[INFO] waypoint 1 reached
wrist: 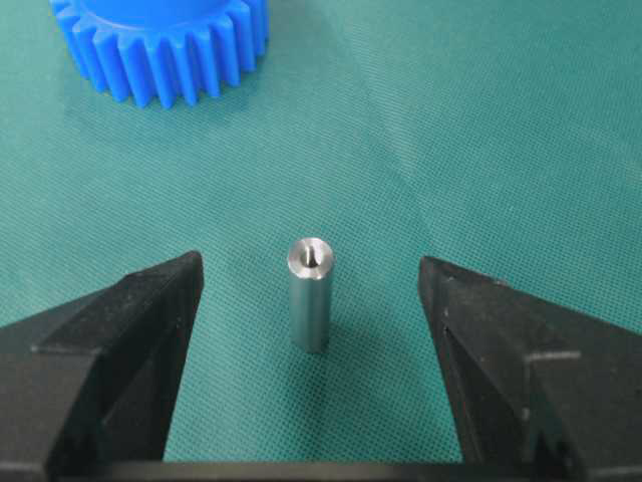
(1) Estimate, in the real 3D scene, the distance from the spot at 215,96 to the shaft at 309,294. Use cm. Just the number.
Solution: 11.5
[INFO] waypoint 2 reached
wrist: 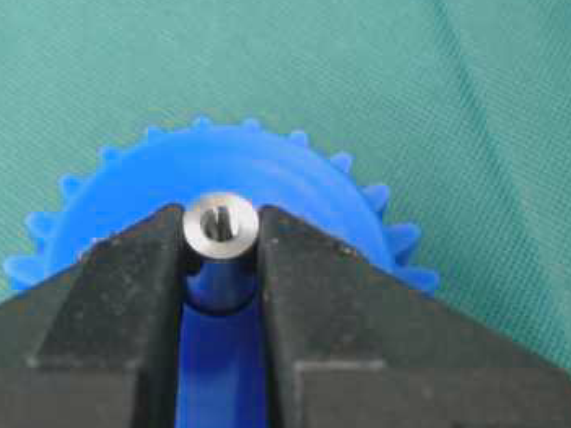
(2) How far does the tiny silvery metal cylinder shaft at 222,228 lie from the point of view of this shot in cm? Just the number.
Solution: 14.7
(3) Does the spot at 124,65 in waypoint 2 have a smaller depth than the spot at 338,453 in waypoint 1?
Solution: No
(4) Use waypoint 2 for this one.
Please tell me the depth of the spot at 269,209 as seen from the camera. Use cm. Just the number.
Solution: 14.7
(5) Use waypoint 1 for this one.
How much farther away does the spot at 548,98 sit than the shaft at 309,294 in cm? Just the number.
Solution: 8.8
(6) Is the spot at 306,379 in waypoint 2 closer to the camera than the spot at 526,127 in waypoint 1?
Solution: Yes
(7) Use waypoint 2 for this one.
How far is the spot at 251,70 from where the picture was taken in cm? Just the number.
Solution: 24.5
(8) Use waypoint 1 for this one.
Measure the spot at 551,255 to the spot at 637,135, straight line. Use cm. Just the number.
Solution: 6.7
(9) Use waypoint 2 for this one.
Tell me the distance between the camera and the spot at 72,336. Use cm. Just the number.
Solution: 10.2
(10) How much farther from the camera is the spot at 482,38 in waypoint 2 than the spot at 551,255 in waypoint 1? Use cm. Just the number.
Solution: 3.8
